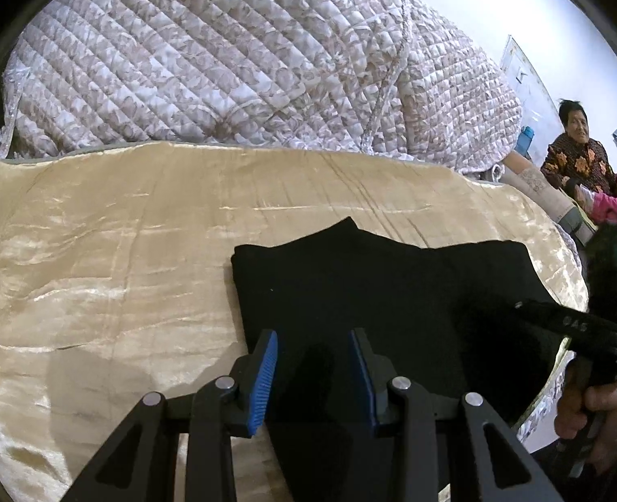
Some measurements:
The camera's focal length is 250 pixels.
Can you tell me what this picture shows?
A two-jawed gripper reaches toward a black piece of fabric on a shiny golden-beige surface, with a quilted silvery cover behind it and a person in a patterned top in the background.

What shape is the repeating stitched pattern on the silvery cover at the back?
Diamond shapes

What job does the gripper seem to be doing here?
It seems to be handling or folding a piece of black fabric.

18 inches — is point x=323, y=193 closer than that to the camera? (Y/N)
Y

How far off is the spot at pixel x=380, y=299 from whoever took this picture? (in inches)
approximately 6.9 inches

